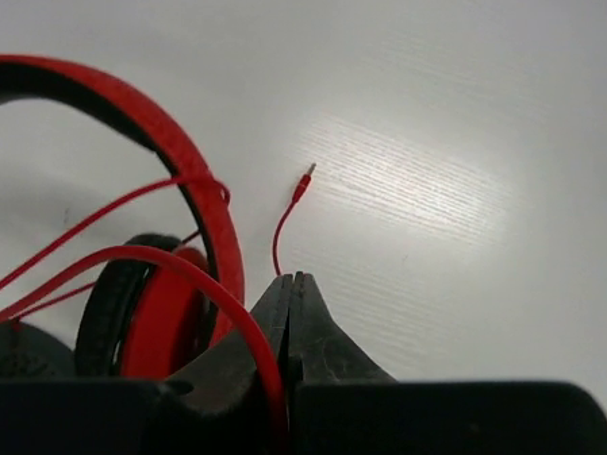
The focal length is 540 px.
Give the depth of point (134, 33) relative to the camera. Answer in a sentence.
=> The distance between the camera and point (134, 33) comes out to 0.403 meters.
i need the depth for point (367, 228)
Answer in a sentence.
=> The distance from the camera to point (367, 228) is 0.406 meters.
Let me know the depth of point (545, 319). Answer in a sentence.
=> Looking through the camera, point (545, 319) is about 0.412 meters away.
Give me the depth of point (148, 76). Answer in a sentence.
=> Along the camera's viewing axis, point (148, 76) is 0.401 meters out.
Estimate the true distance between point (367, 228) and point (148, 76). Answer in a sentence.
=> The estimated distance from point (148, 76) to point (367, 228) is 0.201 meters.
